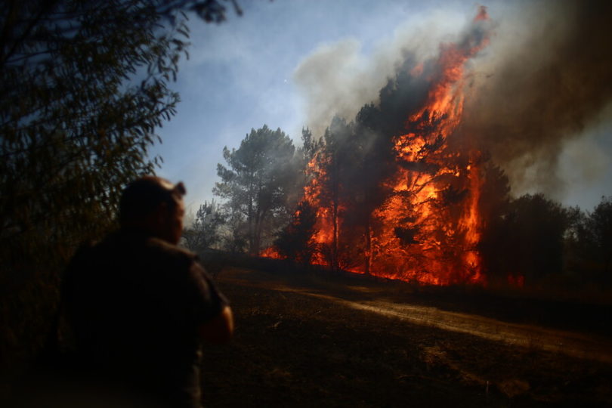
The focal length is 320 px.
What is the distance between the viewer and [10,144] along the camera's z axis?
144 inches

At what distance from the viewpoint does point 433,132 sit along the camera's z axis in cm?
2831

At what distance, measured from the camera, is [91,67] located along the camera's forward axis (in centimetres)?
438

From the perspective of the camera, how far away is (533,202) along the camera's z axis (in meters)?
34.7

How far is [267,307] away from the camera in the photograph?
11.5 meters

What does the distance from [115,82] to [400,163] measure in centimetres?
2662

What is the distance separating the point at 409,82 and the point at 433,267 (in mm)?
16923

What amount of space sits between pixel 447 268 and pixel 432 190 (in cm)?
681

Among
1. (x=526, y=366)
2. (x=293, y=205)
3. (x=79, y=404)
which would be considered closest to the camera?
(x=79, y=404)

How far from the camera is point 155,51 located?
4734mm

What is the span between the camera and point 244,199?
45875 mm

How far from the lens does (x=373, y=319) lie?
34.5ft

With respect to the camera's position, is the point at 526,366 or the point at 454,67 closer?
the point at 526,366

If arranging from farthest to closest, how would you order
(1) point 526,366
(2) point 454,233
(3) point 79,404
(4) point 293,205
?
(4) point 293,205 > (2) point 454,233 > (1) point 526,366 > (3) point 79,404

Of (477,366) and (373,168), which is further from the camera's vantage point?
(373,168)

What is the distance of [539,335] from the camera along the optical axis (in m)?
9.44

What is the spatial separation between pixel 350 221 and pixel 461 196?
975 cm

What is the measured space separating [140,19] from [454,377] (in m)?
7.44

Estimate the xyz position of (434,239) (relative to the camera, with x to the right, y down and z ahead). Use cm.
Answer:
(1066, 297, 2686)

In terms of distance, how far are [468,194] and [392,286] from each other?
10.9m

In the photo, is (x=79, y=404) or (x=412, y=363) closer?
(x=79, y=404)

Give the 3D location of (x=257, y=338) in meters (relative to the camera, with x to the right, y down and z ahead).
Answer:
(-1.16, 3.21, 7.73)

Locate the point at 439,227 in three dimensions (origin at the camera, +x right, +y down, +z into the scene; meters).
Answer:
(11.08, 1.91, 26.95)
